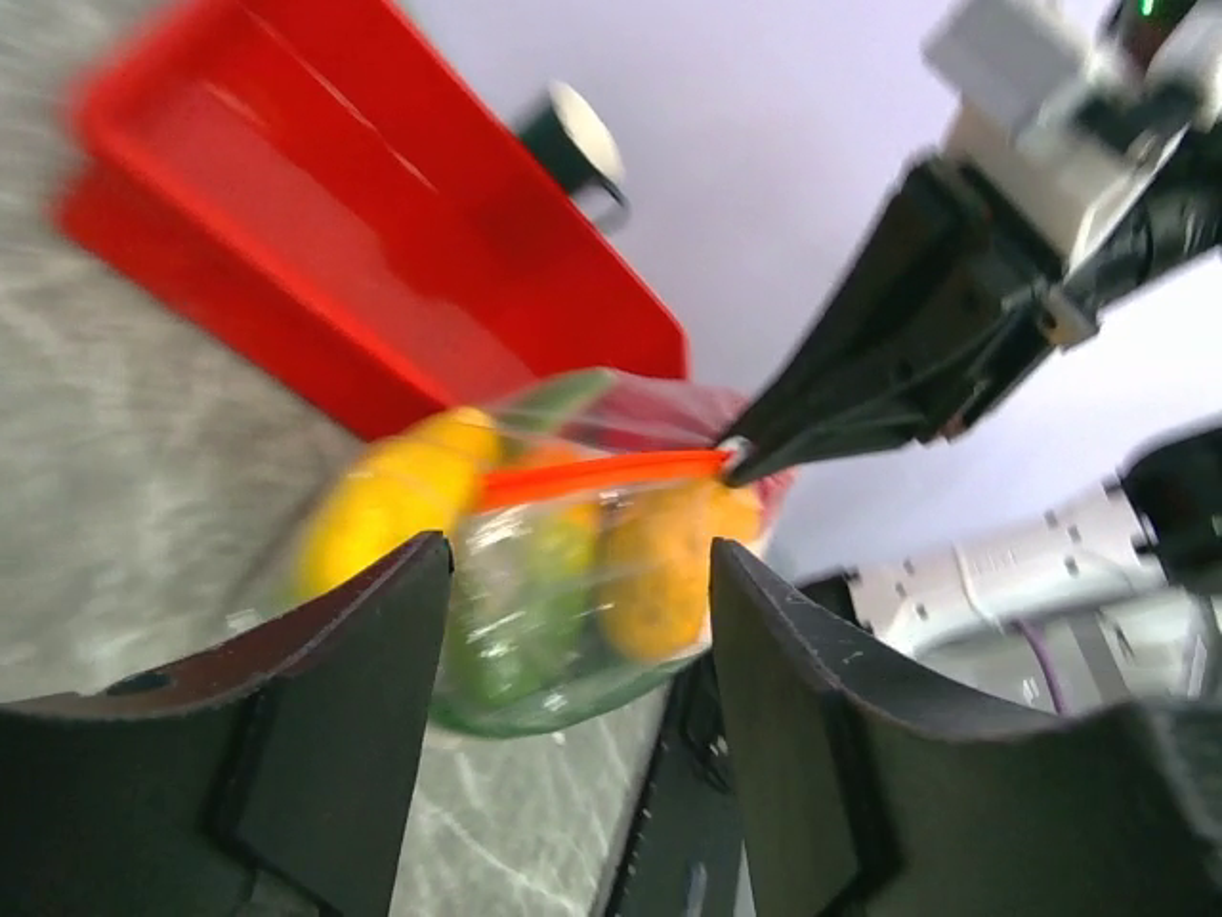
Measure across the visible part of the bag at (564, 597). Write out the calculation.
Real size ≈ 14.4 cm
Edges: (488, 406), (609, 710)
Size in pixels = sqrt((609 - 488)^2 + (710 - 406)^2) = 327 px
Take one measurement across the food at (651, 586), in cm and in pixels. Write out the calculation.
Real size ≈ 7.4 cm
Edges: (616, 648), (712, 482)
Size in pixels = sqrt((712 - 616)^2 + (648 - 482)^2) = 192 px
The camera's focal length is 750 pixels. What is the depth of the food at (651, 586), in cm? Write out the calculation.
Distance = focal length * real size / size in pixels = 750 * 7.4 / 192 = 28.9 cm
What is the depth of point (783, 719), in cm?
8.7
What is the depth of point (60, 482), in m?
0.296
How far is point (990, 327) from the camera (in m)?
0.223
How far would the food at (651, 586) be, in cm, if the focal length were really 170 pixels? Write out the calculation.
Distance = focal length * real size / size in pixels = 170 * 7.4 / 192 = 6.6 cm
